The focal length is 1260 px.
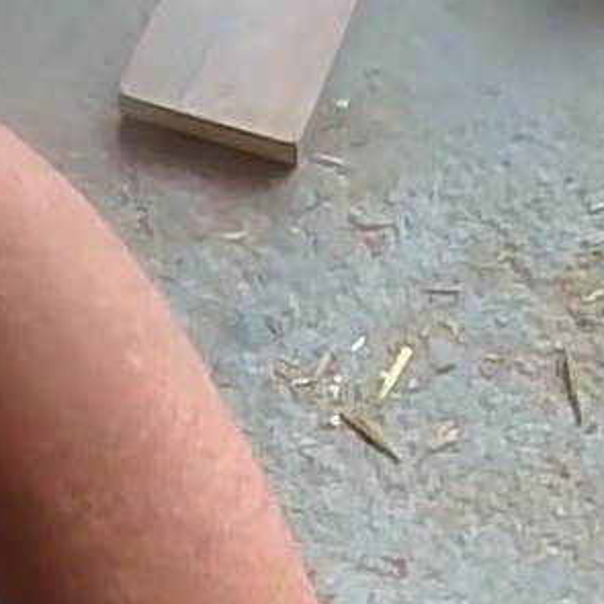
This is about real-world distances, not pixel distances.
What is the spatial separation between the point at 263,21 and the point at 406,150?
0.085m

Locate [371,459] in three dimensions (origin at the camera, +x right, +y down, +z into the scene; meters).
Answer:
(0.027, 0.061, 0.489)

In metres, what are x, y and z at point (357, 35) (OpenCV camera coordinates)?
(0.025, -0.121, 0.577)

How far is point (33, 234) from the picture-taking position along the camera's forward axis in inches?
9.08

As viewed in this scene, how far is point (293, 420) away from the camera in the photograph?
0.497m

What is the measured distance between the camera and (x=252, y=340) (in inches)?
20.12

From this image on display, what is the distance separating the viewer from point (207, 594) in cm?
24.5

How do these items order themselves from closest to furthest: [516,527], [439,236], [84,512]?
[84,512], [516,527], [439,236]

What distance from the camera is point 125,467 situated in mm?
238

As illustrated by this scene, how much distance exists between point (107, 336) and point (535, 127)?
35.1 centimetres

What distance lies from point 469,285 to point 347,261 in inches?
2.01

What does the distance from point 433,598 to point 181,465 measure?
0.815 ft

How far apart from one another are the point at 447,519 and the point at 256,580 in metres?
0.240

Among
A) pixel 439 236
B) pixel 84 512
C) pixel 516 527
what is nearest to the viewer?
pixel 84 512

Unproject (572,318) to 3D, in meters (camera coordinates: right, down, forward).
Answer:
(0.108, 0.007, 0.519)

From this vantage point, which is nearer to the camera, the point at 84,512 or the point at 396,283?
the point at 84,512

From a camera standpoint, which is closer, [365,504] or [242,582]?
[242,582]

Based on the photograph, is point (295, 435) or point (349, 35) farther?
point (349, 35)

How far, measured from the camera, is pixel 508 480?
1.604ft

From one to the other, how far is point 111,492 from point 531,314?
31.2cm

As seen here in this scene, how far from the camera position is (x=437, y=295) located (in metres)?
0.520

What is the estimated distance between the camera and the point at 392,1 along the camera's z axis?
0.592 metres

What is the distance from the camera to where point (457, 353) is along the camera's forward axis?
1.675ft
